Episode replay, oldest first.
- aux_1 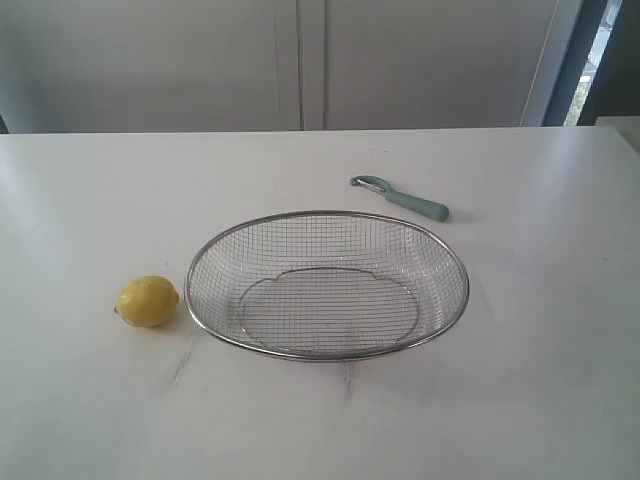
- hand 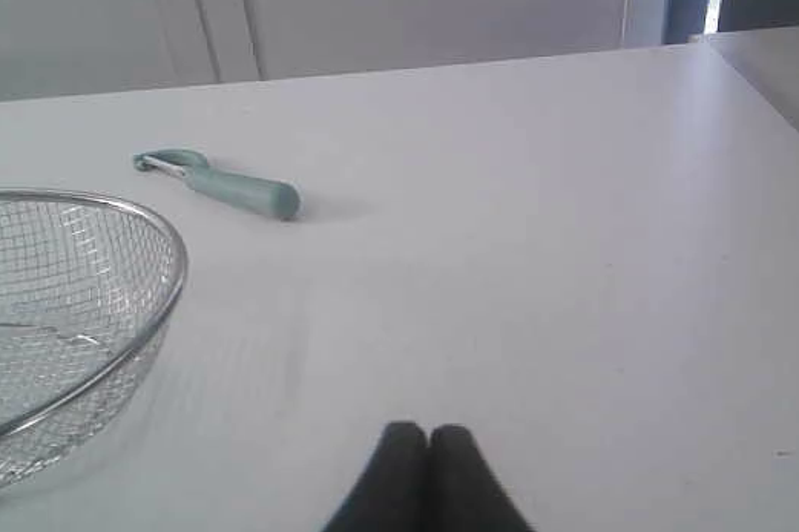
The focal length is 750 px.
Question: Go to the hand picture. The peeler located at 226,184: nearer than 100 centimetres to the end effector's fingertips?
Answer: Yes.

